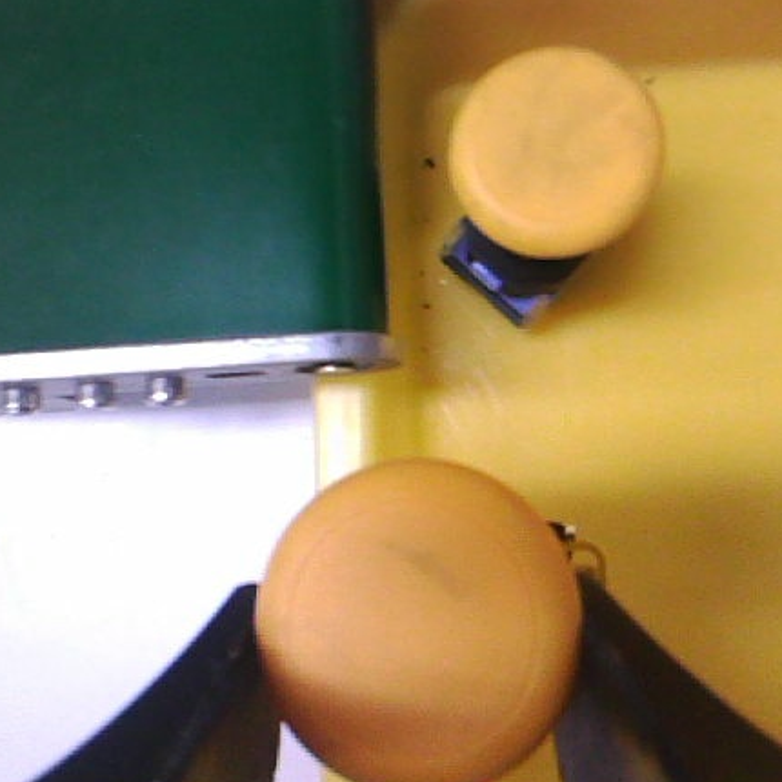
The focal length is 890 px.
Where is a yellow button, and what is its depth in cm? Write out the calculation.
Location: (553, 160)
Edge pixels: (495, 241), (613, 64)
Size in the image = √((613 - 495)² + (241 - 64)²) = 213 px
Actual size ≈ 3.8 cm
Depth = focal length · actual size / size in the image = 890 · 3.8 / 213 = 15.9 cm
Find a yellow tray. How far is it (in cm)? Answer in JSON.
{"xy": [751, 399], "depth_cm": 22.8}
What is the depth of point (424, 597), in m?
0.104
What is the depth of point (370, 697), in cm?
10.1
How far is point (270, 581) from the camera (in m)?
0.105
